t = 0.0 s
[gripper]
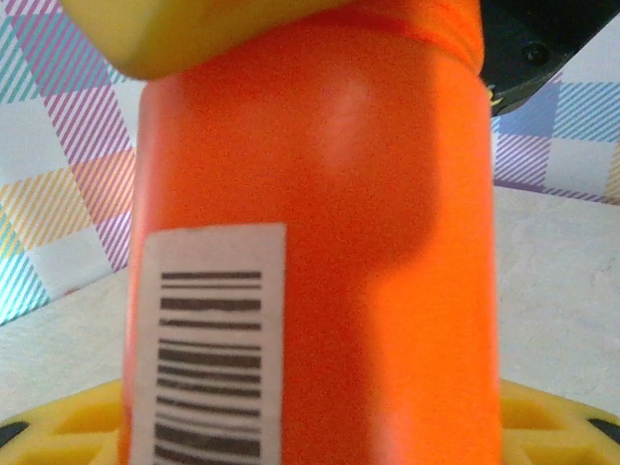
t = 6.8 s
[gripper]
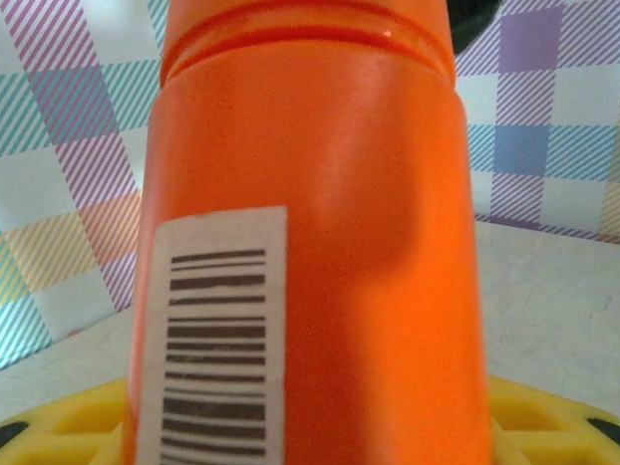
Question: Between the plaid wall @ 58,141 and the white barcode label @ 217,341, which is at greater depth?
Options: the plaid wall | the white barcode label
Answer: the plaid wall

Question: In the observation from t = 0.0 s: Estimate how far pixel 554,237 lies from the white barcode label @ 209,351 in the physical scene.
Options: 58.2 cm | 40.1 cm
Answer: 58.2 cm

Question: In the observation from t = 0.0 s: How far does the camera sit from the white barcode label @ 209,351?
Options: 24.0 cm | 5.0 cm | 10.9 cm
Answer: 5.0 cm

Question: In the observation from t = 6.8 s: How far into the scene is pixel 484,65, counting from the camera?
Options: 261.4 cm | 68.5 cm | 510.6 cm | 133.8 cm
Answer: 68.5 cm

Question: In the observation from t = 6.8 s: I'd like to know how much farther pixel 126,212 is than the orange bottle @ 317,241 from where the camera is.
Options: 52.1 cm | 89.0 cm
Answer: 52.1 cm

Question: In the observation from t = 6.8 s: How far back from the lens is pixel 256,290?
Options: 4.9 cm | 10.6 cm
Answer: 4.9 cm

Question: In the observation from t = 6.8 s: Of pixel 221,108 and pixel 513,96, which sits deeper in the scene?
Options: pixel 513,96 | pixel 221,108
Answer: pixel 513,96

